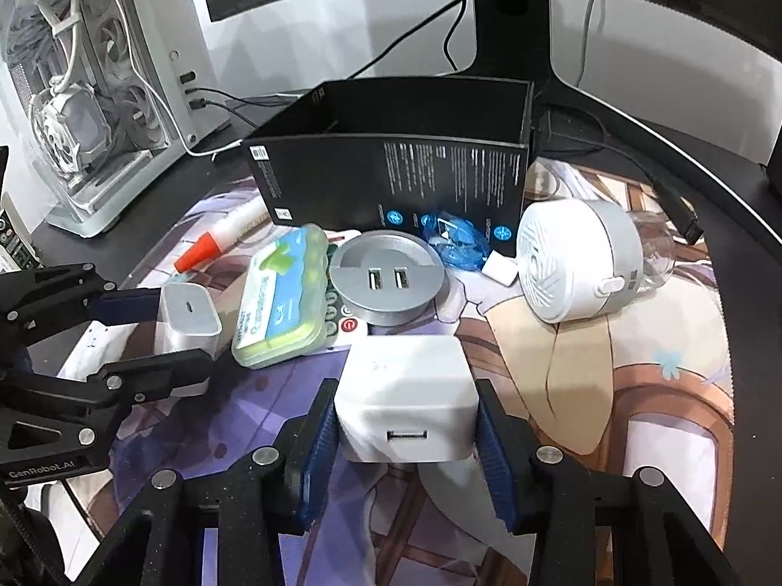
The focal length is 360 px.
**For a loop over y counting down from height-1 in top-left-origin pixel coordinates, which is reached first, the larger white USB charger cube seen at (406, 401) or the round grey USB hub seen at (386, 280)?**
the larger white USB charger cube

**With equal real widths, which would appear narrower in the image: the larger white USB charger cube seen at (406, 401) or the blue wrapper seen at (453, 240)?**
the blue wrapper

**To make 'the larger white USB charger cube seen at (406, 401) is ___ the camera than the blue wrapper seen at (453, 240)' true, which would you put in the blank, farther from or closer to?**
closer to

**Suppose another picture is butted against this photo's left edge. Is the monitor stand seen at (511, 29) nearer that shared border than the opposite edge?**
no

